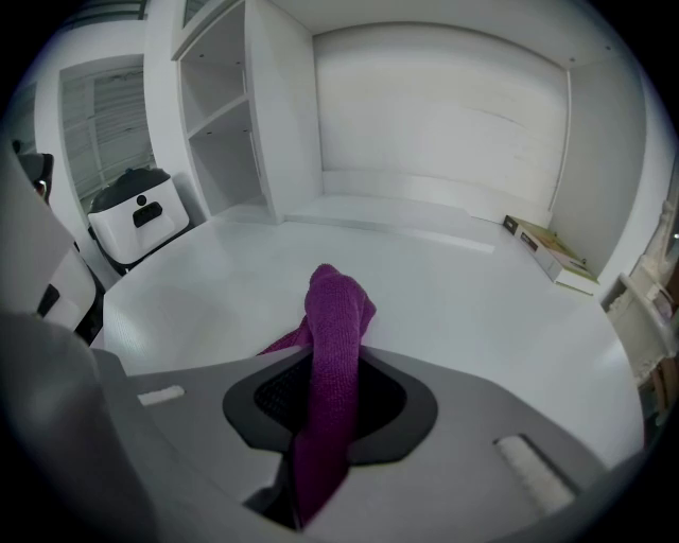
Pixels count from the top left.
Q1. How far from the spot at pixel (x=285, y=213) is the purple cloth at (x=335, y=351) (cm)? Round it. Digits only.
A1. 32

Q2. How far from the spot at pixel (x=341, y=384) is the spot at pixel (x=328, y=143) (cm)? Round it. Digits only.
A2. 53

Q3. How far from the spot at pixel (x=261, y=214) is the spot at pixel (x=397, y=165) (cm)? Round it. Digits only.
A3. 37

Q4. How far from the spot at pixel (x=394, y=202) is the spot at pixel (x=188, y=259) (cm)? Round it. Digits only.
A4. 47

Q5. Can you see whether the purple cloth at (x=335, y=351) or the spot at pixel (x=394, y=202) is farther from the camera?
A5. spot at pixel (x=394, y=202)

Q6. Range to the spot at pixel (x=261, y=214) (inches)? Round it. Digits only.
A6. 14

